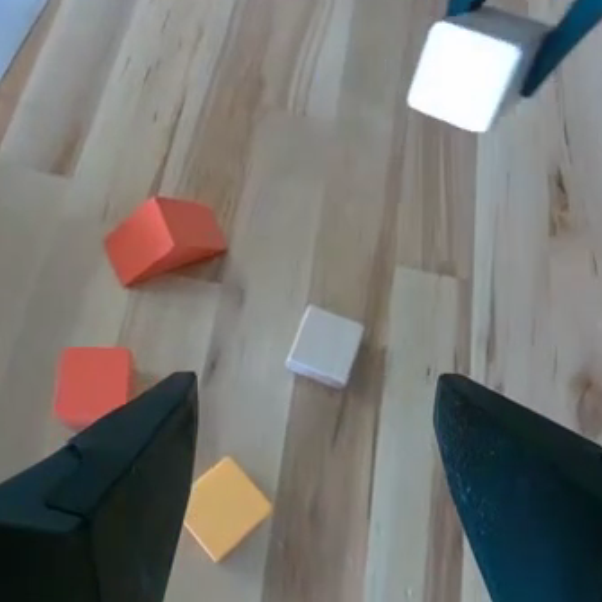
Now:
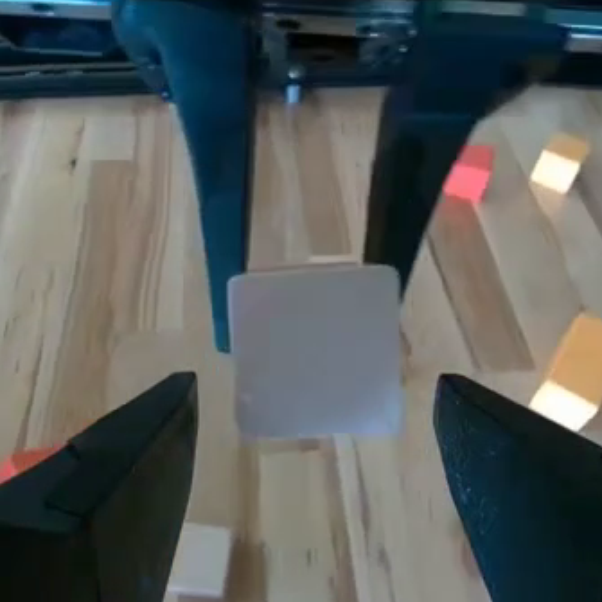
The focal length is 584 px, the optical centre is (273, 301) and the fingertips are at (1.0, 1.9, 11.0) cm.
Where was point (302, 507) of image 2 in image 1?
[430, 327]
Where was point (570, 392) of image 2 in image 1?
out of view
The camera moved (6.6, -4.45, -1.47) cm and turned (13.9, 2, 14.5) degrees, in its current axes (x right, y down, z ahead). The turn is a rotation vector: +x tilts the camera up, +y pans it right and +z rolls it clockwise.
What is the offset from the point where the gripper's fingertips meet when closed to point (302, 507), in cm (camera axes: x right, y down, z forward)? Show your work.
Same point in image 1: (430, 327)
Lens distortion: small
With the camera's turn undone = (430, 327) rotated by (-13.9, -2, -14.5) degrees = (433, 431)
Disparity in x = 433 - 302 = 131 px
Pixels from centre = 433 - 273 = 160 px
Depth = (focal length * move right - pixels from centre * move ahead) / disparity = (584 * 6.6 - 160 * (-1.47)) / 131 = (3854.4 - (-235.2)) / 131 = 4089.6 / 131 = 31.2 cm
Right of the camera = (x - centre x) * depth / focal length = (302 - 273) * 31.2 / 584 = 1.5 cm
Down from the camera = (y - centre y) * depth / focal length = (507 - 301) * 31.2 / 584 = 11.0 cm
Offset = (right, down, depth) - fingertips = (1.5, 11.0, 31.2) - (1.0, 1.9, 11.0) = (0.5, 9.1, 20.2) cm
Between the fingers? no
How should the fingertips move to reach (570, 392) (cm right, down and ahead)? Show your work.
Same point in image 1: out of view, so can't triangulate
Depth: about 32.3 cm
Right of the camera: about 16.6 cm
Down from the camera: about 5.1 cm
Offset = (right, down, depth) - fingertips = (16.6, 5.1, 32.3) - (1.0, 1.9, 11.0) = (15.6, 3.2, 21.3) cm
Between the fingers? no
